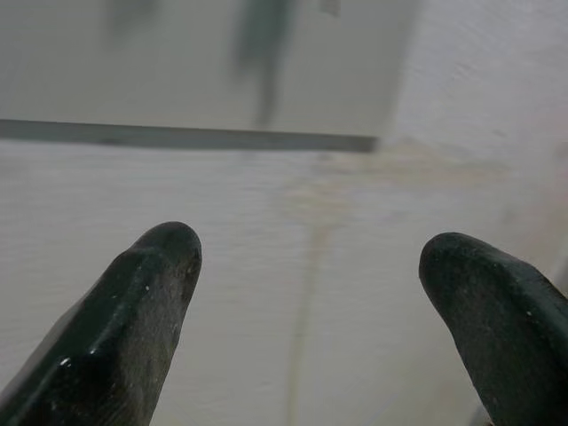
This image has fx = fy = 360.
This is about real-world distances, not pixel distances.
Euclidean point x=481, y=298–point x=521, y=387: 17 millimetres
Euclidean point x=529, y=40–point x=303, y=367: 316 millimetres
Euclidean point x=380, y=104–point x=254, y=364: 238 millimetres
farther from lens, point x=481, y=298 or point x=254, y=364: point x=254, y=364
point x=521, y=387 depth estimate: 65 millimetres
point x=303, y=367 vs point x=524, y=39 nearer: point x=524, y=39
